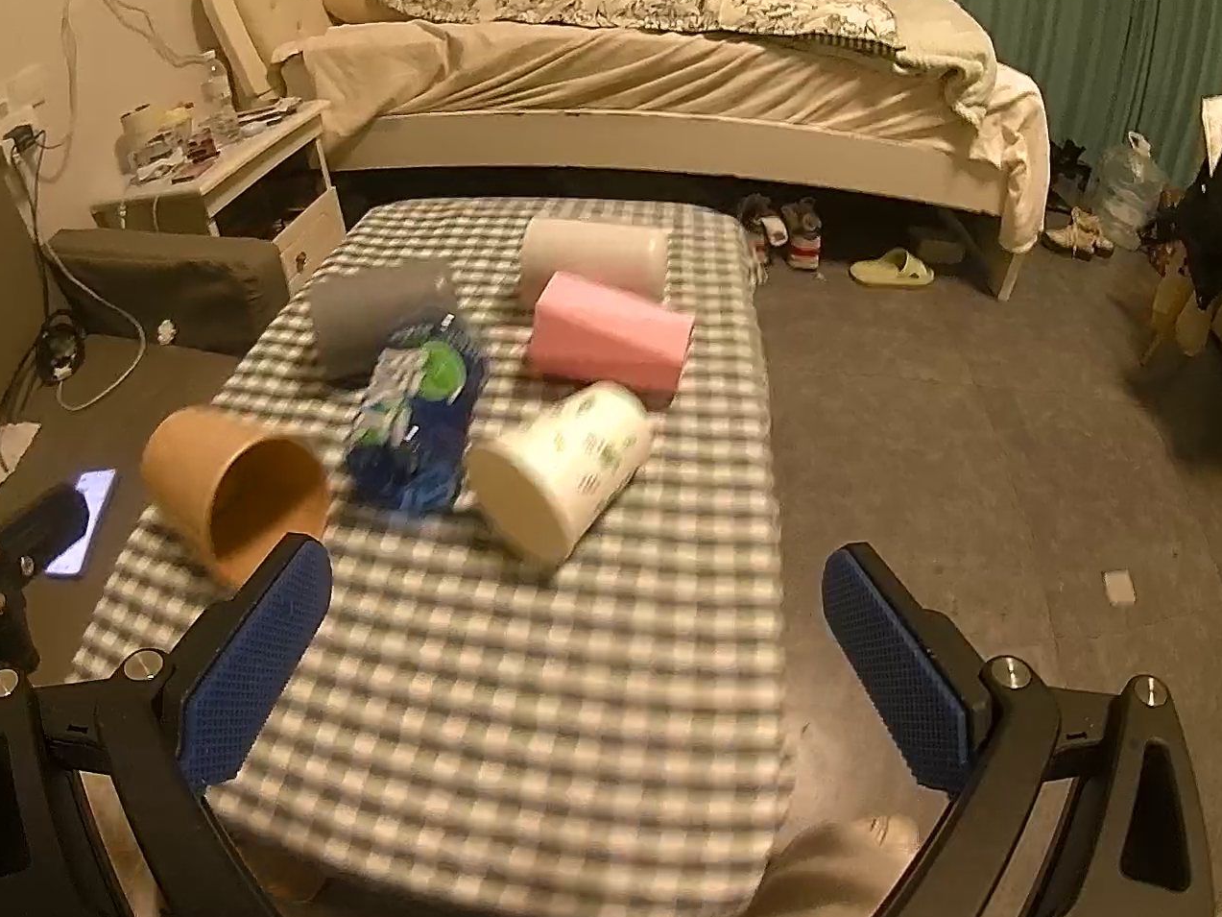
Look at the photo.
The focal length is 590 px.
Counting pixel rows from the top of the image, which of the pink cup at column 609, row 331 or the brown paper cup at column 233, row 494 has the lower row index? the pink cup
A tight bounding box around the pink cup at column 609, row 331 must grow to also include the brown paper cup at column 233, row 494. Which side edge has to be pushed outward, the right or left one? left
Which edge of the image, right or left, should be trimmed inward to remove the brown paper cup at column 233, row 494 while keeping the white printed cup at column 560, row 480? left
Measuring in pixels up from the bottom edge of the photo, is the pink cup at column 609, row 331 at a lesser height than the brown paper cup at column 233, row 494? no
Bucketing x into two bins where bin 0 is the right half, which does the grey cup at column 382, row 319 fall in, column 1 or column 0? column 1
